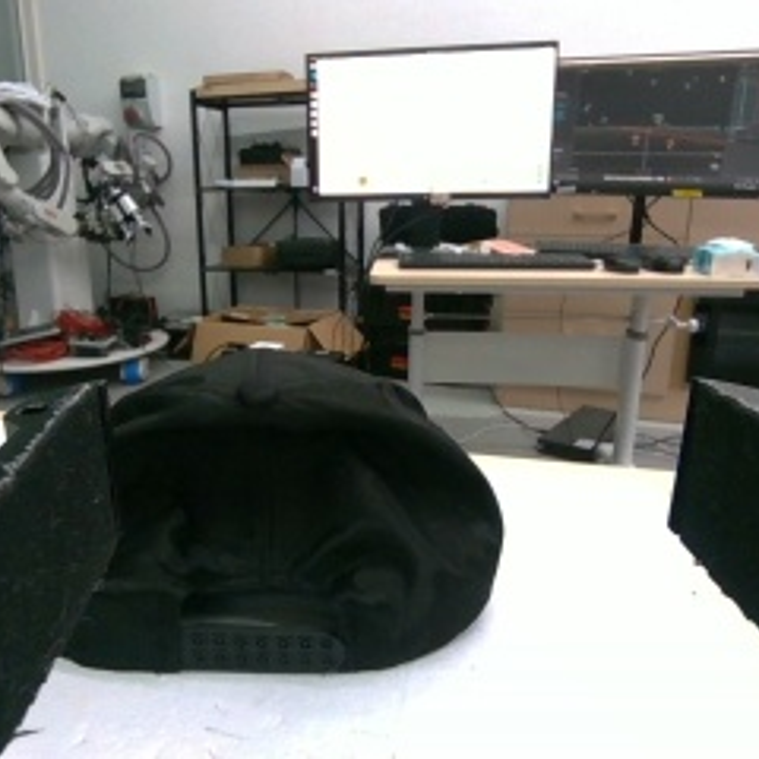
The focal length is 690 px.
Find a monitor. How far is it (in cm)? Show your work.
Pixel: (431, 118)
Edges: (307, 125), (551, 117)
Size in the image = sqrt((551 - 307)**2 + (125 - 117)**2) = 244 px
True size ~ 61.0 cm
Depth = focal length * true size / size in the image = 690 * 61.0 / 244 = 172.5 cm
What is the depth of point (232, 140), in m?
3.464
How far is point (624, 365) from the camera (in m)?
1.886
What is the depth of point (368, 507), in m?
0.284
